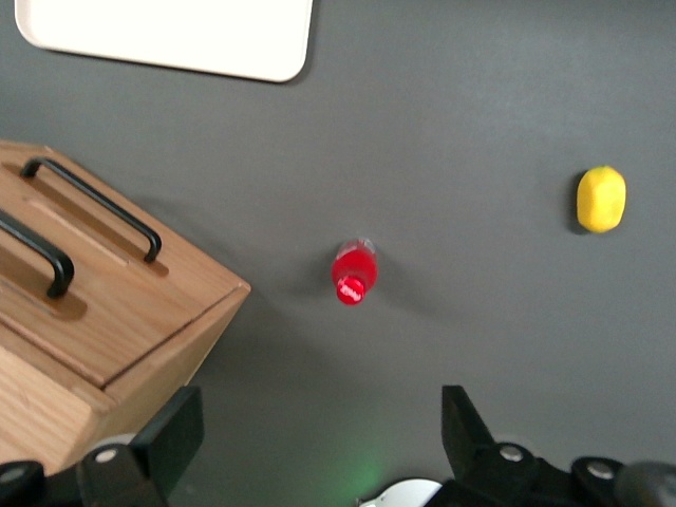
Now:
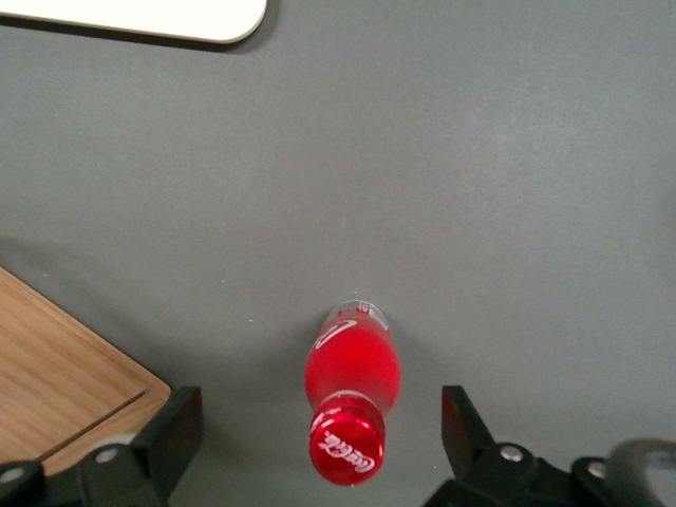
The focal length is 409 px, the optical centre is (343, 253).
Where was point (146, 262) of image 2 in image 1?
[234, 213]
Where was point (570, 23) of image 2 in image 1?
[492, 70]
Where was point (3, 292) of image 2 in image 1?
[159, 229]
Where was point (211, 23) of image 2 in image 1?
[272, 68]
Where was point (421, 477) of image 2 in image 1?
[393, 337]
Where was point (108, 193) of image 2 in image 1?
[211, 172]
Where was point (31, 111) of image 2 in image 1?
[163, 121]
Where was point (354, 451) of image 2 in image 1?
[353, 291]
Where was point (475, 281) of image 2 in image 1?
[427, 226]
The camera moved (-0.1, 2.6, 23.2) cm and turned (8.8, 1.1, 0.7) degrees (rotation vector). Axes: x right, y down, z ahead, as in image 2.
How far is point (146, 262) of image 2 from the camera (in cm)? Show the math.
Same point in image 1: (234, 213)
Lens distortion: small
Without the rotation = (234, 213) rotated by (-8.8, -1.1, -0.7) degrees = (226, 277)
Parallax in x = 226 - 146 = 80 px
Pixels from centre = 226 - 343 = -117 px
Depth = (focal length · move right - pixels from centre · move ahead) / parallax = (409 · (-0.1) - (-117) · 23.2) / 80 = (-40.9 - (-2714.4)) / 80 = 2673.5 / 80 = 33.4 cm
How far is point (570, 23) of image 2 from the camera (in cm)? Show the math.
Same point in image 1: (492, 70)
Lens distortion: small
Without the rotation = (492, 70) rotated by (-8.8, -1.1, -0.7) degrees = (474, 140)
Parallax in y = 140 - 23 = 117 px
Pixels from centre = 140 - 253 = -113 px
Depth = (focal length · move down - pixels from centre · move ahead) / parallax = (409 · 2.6 - (-113) · 23.2) / 117 = (1063.4 - (-2621.6)) / 117 = 3685 / 117 = 31.5 cm
